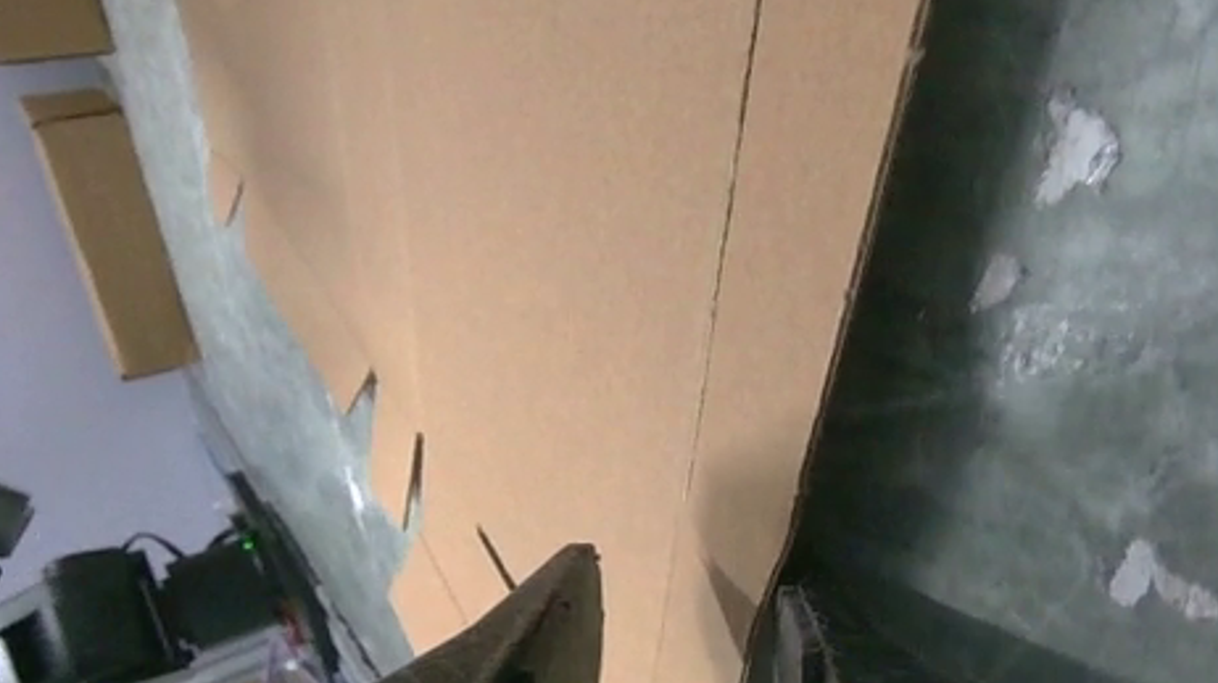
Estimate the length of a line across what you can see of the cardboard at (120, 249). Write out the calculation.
True span ≈ 19.0 cm
Edges: (67, 94), (163, 370)
Apparent span = √((163 - 67)² + (370 - 94)²) = 292 px
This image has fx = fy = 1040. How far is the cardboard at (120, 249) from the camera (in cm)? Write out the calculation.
Depth = focal length · true span / apparent span = 1040 · 19.0 / 292 = 67.7 cm
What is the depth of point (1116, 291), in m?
0.09
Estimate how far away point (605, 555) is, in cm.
19.9
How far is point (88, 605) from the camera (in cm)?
59.3
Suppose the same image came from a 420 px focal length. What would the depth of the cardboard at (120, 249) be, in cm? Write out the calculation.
Depth = focal length · true span / apparent span = 420 · 19.0 / 292 = 27.3 cm
